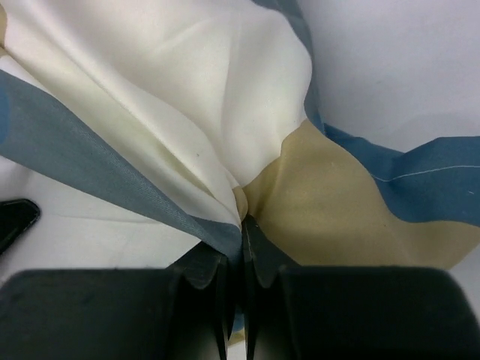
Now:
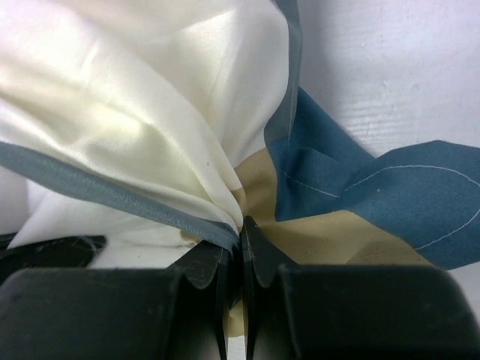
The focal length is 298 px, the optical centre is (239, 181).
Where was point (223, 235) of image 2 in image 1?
on the gripper
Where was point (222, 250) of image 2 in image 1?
on the gripper
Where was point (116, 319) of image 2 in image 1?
on the gripper
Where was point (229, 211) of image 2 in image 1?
moved
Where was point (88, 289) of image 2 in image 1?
on the gripper
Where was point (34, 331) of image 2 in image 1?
on the gripper
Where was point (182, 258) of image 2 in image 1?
on the gripper
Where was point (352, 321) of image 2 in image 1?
on the gripper
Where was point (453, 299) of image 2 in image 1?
on the gripper
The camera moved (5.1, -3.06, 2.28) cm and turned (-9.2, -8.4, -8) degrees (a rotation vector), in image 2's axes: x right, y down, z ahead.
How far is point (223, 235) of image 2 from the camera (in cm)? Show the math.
Same point in image 1: it moves with the camera, so can't triangulate
Depth ≈ 10.8 cm
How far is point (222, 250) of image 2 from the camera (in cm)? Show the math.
Same point in image 1: it moves with the camera, so can't triangulate
Depth ≈ 9.8 cm
